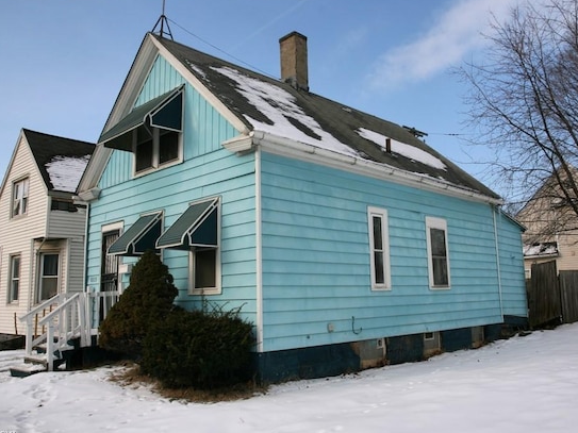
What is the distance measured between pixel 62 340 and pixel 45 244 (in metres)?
9.13

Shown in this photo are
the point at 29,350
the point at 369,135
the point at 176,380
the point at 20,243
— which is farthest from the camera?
the point at 20,243

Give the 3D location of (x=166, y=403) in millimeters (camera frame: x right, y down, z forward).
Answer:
(-1745, 2672, 7383)

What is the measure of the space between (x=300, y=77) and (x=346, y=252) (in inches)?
282

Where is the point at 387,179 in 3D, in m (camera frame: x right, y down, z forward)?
(2.19, -0.83, 11.42)

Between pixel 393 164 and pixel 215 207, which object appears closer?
pixel 215 207

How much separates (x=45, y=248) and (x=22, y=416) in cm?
1239

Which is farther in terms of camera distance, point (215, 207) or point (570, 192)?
point (570, 192)

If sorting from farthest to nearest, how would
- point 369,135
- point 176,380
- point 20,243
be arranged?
point 20,243
point 369,135
point 176,380

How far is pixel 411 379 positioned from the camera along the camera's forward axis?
8694 mm

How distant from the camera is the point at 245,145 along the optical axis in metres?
8.72

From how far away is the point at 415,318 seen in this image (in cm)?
1158

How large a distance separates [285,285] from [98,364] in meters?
4.73

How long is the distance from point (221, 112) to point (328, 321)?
14.1 ft

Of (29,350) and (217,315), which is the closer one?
(217,315)

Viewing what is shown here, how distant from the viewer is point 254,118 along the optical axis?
9.25m

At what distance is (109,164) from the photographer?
42.5ft

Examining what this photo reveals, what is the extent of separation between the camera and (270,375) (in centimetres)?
833

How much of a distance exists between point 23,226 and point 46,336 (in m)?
9.56

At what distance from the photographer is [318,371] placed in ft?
30.1

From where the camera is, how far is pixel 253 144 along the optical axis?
8.63 metres

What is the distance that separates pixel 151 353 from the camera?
8.11 meters

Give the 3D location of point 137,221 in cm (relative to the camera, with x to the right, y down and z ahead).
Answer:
(-323, 11, 1109)
